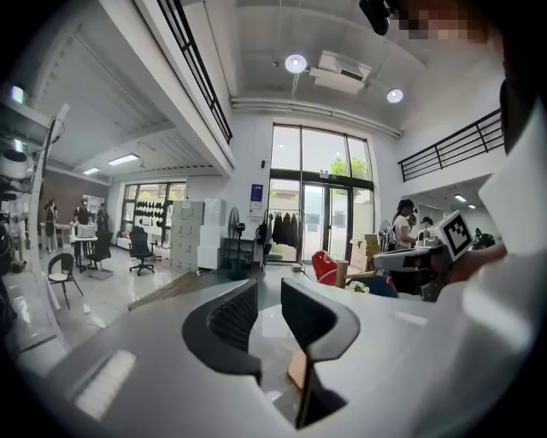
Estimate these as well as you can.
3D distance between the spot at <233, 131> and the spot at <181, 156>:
1.77 metres
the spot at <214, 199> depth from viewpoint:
2.98 metres
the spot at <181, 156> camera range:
2.68 metres
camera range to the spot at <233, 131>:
3.48 metres
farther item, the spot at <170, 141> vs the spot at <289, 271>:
the spot at <289, 271>
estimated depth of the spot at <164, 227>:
3.47 metres
